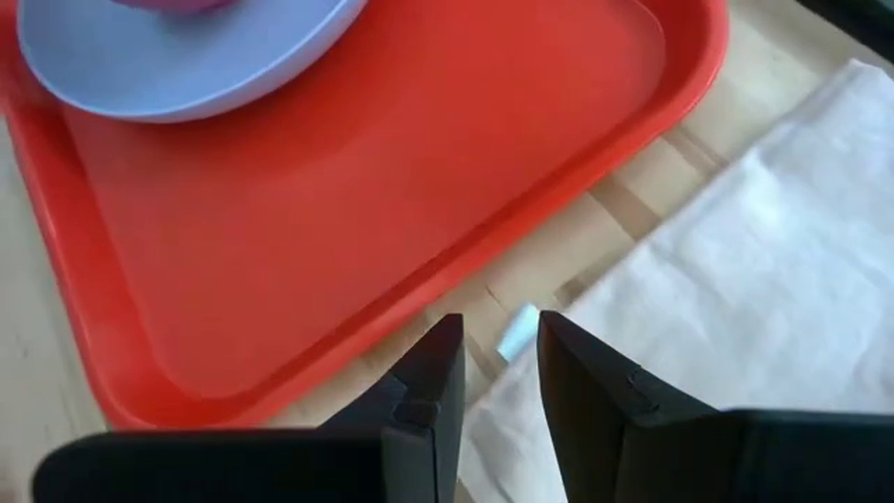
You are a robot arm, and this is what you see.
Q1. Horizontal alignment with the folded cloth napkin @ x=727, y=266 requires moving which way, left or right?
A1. Right

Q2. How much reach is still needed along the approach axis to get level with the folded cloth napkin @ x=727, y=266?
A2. Around 0.081 meters

